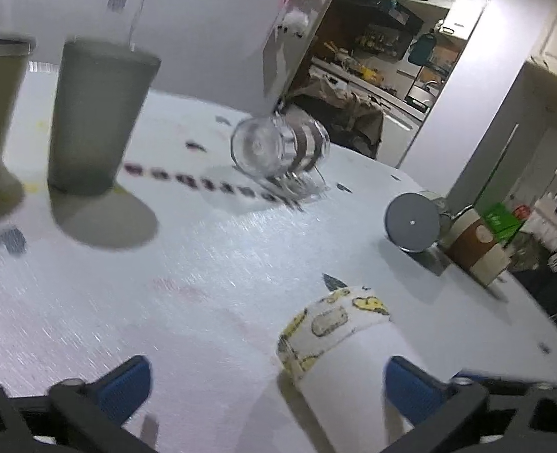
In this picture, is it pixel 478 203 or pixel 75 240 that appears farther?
pixel 478 203

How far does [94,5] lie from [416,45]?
2.60m

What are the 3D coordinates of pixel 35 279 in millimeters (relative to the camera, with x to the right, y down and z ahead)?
(-136, 26, 179)

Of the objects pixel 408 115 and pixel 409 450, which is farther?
pixel 408 115

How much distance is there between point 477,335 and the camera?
1.168 feet

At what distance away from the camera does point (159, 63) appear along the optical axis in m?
0.25

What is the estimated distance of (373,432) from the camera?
139mm

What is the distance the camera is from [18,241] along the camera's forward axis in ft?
0.64

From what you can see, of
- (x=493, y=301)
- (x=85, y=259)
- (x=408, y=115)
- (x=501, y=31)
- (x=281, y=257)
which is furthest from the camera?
(x=408, y=115)

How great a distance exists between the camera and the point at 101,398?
93 millimetres

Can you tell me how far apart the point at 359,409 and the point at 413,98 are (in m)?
2.38

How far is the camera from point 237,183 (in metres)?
0.41

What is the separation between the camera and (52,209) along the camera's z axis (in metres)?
0.24

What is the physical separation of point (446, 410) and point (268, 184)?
377 mm

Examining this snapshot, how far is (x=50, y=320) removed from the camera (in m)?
0.16

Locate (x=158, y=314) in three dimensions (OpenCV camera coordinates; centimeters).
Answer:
(-6.8, 4.9, 20.3)

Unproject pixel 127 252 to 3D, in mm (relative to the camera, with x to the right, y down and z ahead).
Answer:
(-99, 16, 234)

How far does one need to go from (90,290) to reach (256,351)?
103mm

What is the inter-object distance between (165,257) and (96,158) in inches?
3.74

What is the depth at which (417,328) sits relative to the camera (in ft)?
1.02

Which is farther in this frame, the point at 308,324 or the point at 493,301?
the point at 493,301

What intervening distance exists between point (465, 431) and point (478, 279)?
0.49 metres

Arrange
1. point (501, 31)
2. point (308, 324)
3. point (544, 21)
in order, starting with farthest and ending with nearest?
point (501, 31), point (544, 21), point (308, 324)
